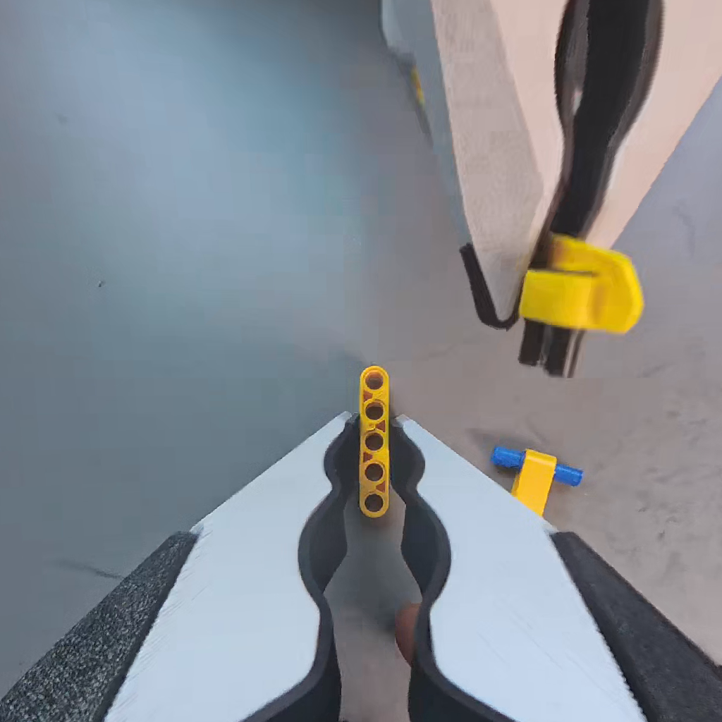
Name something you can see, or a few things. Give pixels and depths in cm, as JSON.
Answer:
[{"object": "yellow five-hole beam", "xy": [374, 442], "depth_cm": 14.9}]

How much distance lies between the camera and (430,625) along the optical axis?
0.072m

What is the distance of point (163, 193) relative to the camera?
0.180 metres

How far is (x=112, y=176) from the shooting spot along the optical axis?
7.19 inches

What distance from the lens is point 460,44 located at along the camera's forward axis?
88 millimetres

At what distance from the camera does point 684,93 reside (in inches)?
3.76

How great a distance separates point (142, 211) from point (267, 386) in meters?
0.063

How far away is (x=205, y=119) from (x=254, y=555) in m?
0.143

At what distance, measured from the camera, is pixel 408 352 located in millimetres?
162

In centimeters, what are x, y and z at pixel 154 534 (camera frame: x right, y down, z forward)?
(-5.6, 4.9, 15.0)

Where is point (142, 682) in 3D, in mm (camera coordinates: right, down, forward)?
(-27, 40, 64)

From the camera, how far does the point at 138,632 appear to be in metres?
0.072

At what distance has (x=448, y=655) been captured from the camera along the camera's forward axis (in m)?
0.067
